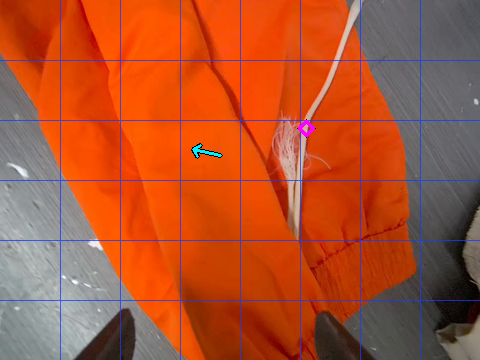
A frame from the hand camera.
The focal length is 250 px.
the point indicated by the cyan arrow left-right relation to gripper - left
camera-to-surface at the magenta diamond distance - 218 millimeters
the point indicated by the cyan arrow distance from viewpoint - 179 millimeters
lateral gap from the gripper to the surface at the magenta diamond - right by 73 millimeters
